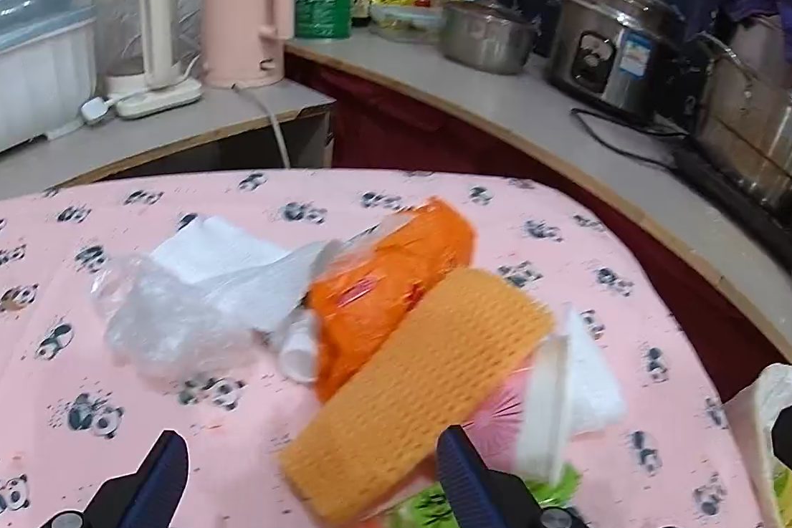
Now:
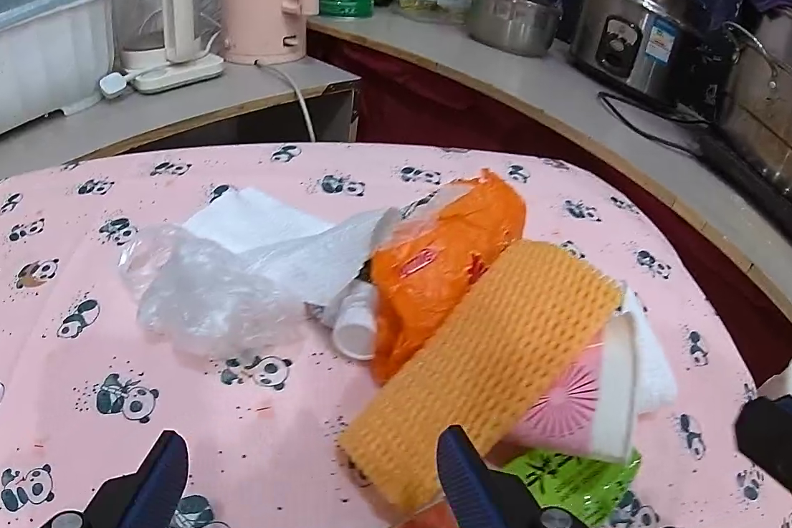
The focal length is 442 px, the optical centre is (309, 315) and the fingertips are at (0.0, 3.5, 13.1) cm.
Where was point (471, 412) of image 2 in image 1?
[395, 433]
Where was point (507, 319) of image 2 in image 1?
[436, 345]
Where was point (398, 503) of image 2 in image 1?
[328, 515]
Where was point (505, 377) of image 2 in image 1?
[429, 401]
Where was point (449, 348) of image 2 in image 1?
[380, 372]
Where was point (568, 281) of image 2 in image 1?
[498, 308]
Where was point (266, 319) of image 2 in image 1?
[214, 346]
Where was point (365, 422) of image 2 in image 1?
[302, 440]
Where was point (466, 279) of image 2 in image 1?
[404, 306]
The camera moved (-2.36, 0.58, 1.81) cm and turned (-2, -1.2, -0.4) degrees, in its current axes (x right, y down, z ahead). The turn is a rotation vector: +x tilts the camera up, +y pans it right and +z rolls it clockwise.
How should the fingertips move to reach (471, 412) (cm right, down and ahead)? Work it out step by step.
Match in image 1: (395, 433)
Lens distortion: too large to triangulate
Estimated depth ~ 16.4 cm
Right of the camera ~ 6.4 cm
Down from the camera ~ 3.8 cm
From the fingertips = (right, down, depth) - fingertips = (6.4, 3.8, 16.4) - (0.0, 3.5, 13.1) = (6.4, 0.3, 3.3) cm
Between the fingers? no
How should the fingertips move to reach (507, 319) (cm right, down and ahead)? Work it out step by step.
Match in image 1: (436, 345)
Lens distortion: too large to triangulate
Estimated depth ~ 17.6 cm
Right of the camera ~ 8.5 cm
Down from the camera ~ 0.2 cm
From the fingertips = (right, down, depth) - fingertips = (8.5, 0.2, 17.6) - (0.0, 3.5, 13.1) = (8.5, -3.3, 4.5) cm
Between the fingers? no
